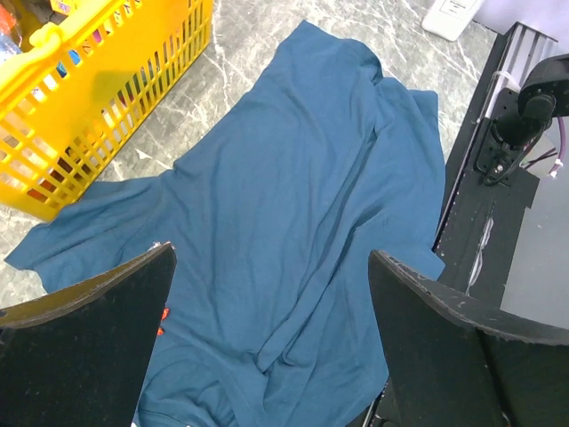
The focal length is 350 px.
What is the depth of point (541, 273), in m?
0.53
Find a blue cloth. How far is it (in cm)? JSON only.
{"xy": [318, 173], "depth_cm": 52.8}
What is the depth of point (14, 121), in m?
0.29
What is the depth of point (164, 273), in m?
0.14
